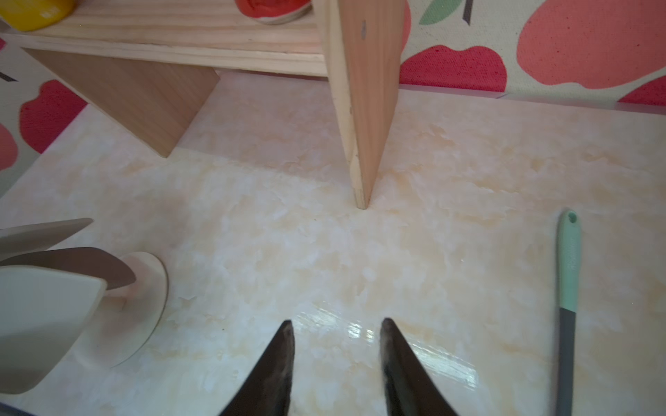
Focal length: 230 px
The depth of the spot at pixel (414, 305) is 26.5 cm.
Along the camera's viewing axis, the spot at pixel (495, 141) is 33.2 cm out.
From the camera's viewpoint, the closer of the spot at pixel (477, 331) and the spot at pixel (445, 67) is the spot at pixel (477, 331).
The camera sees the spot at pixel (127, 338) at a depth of 30.2 cm.
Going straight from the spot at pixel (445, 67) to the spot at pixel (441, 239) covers 27.8 cm.
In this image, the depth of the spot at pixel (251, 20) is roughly 16.5 cm.
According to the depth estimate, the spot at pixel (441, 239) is 29.0 cm from the camera.
